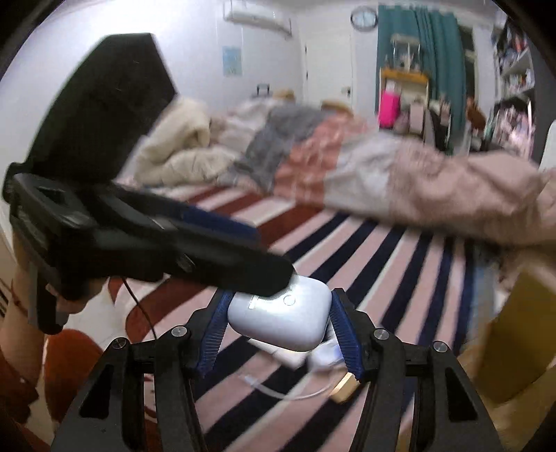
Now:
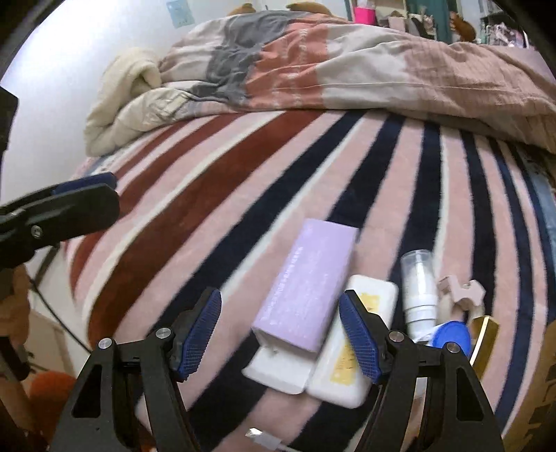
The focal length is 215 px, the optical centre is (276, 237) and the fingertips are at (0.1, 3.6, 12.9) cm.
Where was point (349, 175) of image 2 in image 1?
[322, 261]
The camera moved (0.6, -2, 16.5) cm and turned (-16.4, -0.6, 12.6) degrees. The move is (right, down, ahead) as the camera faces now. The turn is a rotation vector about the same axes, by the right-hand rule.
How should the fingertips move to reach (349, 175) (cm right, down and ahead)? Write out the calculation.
Match in image 1: (322, 261)
Lens distortion: too large to triangulate
Depth ≈ 20.8 cm
Right of the camera ≈ 7.5 cm
Down from the camera ≈ -6.4 cm
Offset = (right, down, depth) − fingertips = (7.5, -6.4, 20.8) − (0.1, 3.6, 12.9) = (7.4, -10.0, 7.9) cm
Between the fingers? no
